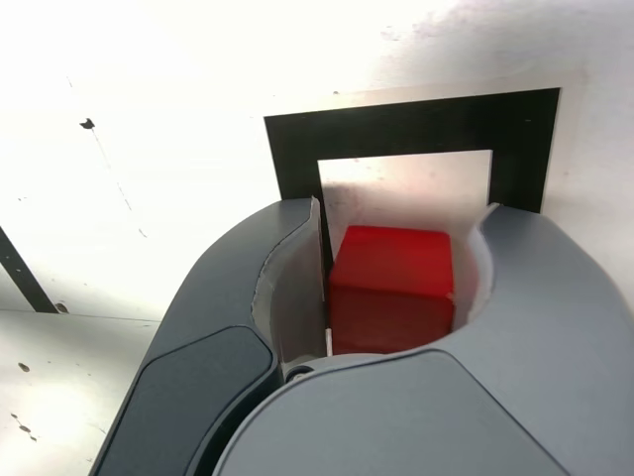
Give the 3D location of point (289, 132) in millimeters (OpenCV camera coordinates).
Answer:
(-9, -39, 144)

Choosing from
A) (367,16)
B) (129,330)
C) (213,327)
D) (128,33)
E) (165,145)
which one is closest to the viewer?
(213,327)

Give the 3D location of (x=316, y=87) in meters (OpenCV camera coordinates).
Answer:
(0.001, -0.052, 0.133)

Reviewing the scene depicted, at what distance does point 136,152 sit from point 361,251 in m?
0.105

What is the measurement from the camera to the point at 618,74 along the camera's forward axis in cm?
11.1

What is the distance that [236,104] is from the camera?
143mm

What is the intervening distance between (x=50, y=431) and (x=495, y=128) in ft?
1.449

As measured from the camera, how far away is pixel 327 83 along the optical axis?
13.2cm

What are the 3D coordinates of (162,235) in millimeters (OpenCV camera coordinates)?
(-74, -1, 188)

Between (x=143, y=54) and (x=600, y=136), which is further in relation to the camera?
(x=143, y=54)

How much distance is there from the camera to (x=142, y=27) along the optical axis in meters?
0.136

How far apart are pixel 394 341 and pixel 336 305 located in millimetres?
23

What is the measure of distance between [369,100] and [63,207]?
16.1 cm

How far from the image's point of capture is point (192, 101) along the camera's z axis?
147 mm

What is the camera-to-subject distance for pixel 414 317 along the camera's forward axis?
0.123m

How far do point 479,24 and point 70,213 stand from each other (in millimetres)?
198

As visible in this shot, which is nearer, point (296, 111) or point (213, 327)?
point (213, 327)

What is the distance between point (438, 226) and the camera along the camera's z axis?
0.150 meters

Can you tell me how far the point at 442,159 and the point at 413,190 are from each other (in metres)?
0.016

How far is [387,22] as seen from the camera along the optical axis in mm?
118

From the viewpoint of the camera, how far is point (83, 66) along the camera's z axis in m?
0.149

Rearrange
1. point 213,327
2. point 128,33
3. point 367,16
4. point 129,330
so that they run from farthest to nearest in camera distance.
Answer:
point 129,330 → point 128,33 → point 367,16 → point 213,327
